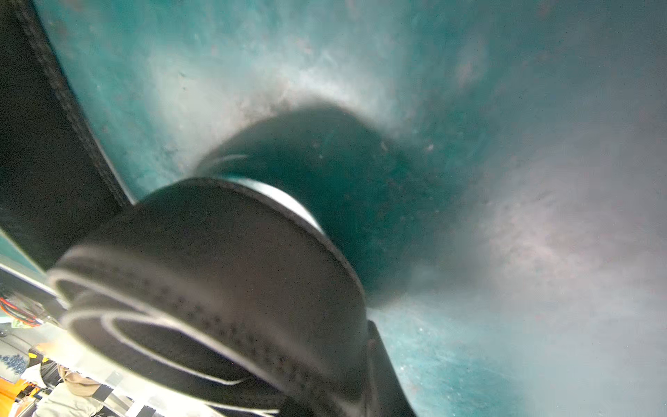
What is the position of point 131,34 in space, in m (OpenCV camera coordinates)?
(-0.062, -0.048, 0.070)

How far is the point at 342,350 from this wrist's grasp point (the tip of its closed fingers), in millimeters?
31

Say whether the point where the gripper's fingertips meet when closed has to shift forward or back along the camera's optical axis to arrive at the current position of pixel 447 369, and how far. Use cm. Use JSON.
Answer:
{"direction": "forward", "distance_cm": 1.9}

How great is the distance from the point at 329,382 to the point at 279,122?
69 millimetres

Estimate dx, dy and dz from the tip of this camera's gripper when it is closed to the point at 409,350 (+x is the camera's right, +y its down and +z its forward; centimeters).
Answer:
(3.5, 1.6, 2.0)

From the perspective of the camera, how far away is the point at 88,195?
106mm

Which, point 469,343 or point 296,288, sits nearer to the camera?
point 296,288

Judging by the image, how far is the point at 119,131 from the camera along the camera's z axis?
0.094 metres

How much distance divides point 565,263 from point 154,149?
146 mm

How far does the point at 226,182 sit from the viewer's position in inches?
2.93

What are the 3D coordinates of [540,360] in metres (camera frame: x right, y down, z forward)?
(0.080, 0.057, 0.092)

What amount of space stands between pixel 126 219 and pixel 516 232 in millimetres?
109

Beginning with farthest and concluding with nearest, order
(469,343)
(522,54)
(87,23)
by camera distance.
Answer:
(469,343)
(87,23)
(522,54)

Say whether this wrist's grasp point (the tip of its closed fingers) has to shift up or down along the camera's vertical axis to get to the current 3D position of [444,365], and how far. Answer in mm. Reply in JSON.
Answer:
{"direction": "down", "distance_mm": 22}

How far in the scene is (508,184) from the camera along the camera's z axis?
61 millimetres

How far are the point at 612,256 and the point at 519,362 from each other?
0.191 ft

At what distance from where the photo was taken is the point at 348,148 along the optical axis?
68mm

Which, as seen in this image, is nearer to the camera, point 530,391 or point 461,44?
point 461,44

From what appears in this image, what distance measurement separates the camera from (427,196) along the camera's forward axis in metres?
0.069

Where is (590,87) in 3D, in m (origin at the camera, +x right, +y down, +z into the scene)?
(0.051, -0.022, 0.047)

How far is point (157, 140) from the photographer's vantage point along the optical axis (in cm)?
9.0

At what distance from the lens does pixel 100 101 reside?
8.9 centimetres

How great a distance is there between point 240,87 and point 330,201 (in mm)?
42

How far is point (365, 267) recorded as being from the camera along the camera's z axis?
0.092 metres

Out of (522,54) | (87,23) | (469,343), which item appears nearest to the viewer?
(522,54)

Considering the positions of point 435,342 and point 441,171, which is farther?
point 435,342

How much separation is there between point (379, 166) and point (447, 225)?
0.091 ft
